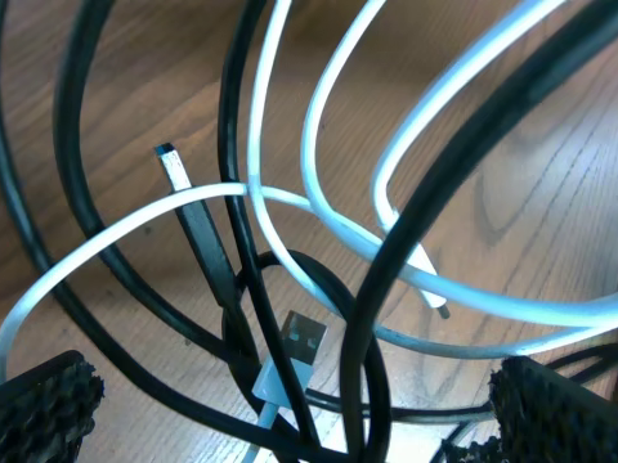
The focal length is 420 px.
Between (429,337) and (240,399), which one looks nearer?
(240,399)

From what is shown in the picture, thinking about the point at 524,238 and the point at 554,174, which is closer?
the point at 524,238

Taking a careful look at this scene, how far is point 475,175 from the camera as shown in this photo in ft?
1.139

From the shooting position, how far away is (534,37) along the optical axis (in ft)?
1.369

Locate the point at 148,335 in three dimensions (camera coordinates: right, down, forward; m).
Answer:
(-0.091, 0.059, 0.233)

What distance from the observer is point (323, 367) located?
0.265m

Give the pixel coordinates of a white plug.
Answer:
(303, 373)

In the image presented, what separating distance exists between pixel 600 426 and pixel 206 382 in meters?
0.208

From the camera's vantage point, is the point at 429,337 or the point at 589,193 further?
the point at 589,193

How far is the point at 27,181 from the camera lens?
9.02 inches

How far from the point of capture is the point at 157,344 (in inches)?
9.19

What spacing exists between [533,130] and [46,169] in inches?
15.34

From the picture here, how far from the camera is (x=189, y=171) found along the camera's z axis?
26.4 cm

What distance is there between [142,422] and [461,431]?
20.5cm

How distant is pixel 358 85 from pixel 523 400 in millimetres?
282

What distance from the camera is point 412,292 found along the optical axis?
0.982 feet

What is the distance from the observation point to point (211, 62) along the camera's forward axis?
0.287 metres

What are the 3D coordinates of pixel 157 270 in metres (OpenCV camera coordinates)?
(-0.089, 0.023, 0.243)
